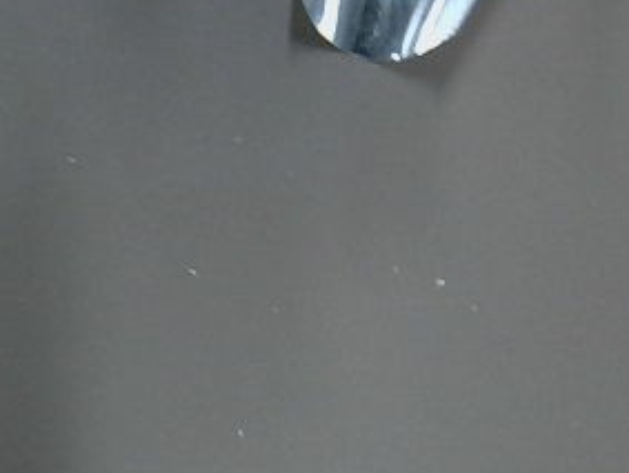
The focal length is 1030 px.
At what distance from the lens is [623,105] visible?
45.4cm

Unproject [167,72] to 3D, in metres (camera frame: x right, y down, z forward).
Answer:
(-0.062, -0.069, 0.434)

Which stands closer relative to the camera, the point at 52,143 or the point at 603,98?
the point at 52,143

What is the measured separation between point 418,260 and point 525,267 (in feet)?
0.146

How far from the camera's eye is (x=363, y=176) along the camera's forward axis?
0.439m

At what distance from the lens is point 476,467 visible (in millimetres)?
431

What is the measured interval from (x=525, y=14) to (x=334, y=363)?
167mm

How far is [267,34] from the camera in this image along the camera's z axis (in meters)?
0.441

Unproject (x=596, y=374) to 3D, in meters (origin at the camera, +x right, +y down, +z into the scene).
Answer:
(0.117, 0.058, 0.441)

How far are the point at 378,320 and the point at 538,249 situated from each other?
73mm

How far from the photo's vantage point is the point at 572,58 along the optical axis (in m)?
0.454

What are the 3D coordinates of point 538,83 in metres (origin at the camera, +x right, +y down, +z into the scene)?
(0.093, -0.063, 0.451)

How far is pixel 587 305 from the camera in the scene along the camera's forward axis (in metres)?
0.444

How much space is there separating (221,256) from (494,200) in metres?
0.117

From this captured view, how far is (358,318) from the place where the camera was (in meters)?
0.432

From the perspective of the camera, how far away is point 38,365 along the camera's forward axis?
41.5cm

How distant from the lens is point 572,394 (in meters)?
0.439

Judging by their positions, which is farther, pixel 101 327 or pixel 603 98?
pixel 603 98

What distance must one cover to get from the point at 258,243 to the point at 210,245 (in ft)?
0.067

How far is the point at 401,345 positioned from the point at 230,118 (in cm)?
11.9
